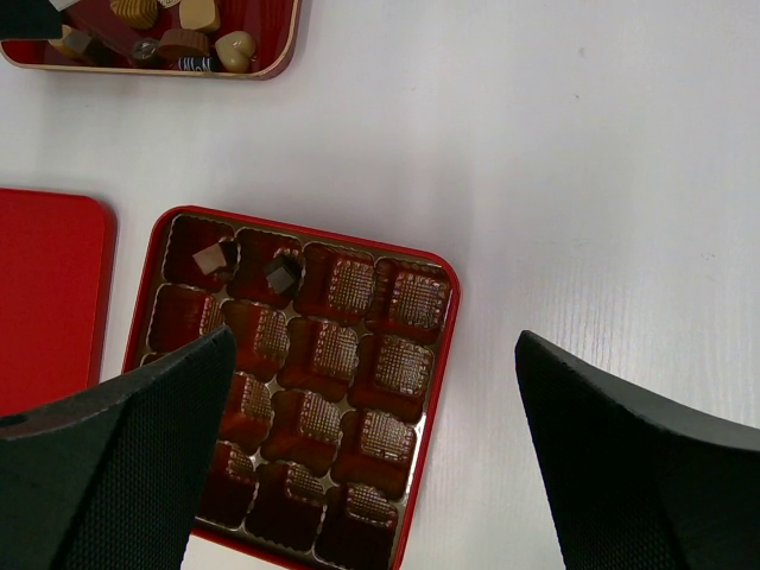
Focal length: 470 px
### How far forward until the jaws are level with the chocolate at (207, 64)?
Around 24.0 cm.

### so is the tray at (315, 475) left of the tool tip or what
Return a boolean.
True

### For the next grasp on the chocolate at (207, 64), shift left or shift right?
Left.

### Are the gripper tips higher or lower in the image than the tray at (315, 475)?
Higher.

